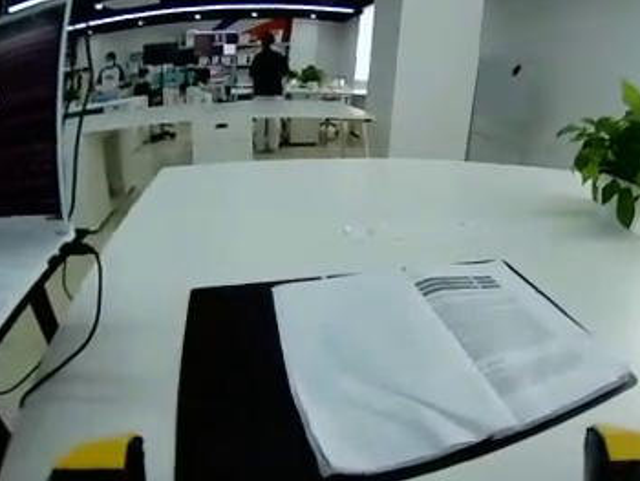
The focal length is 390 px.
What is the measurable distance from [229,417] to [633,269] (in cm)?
74.7

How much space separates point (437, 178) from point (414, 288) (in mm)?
649

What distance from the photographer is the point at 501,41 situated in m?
3.15

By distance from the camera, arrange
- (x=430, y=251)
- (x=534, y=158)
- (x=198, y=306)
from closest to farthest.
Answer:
(x=198, y=306)
(x=430, y=251)
(x=534, y=158)

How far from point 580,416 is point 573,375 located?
1.94 inches

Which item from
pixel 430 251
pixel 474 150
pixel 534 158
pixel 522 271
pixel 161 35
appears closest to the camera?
pixel 522 271

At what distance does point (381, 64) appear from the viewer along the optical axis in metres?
2.92

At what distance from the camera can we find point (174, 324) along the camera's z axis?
1.432 ft

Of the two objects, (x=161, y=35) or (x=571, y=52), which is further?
(x=161, y=35)

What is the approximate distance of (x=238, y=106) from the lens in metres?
2.88

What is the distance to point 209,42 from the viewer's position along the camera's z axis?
4.53m

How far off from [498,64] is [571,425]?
3.84 metres

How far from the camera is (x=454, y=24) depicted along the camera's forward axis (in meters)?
2.58

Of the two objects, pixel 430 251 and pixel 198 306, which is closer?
pixel 198 306

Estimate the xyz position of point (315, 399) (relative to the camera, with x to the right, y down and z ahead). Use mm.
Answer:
(-7, 146, 334)

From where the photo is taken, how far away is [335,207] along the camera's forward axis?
80.4 cm

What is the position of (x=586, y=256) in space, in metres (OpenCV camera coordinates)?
(0.513, 0.026, 0.618)

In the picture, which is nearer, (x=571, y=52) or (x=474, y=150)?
(x=571, y=52)

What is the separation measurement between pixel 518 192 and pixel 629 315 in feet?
1.98

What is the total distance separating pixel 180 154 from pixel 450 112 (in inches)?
128.73

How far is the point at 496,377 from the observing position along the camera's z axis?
0.34 m

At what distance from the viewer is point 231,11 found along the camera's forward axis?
5985 millimetres

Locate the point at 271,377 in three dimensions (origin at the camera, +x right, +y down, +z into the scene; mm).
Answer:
(-50, 135, 363)
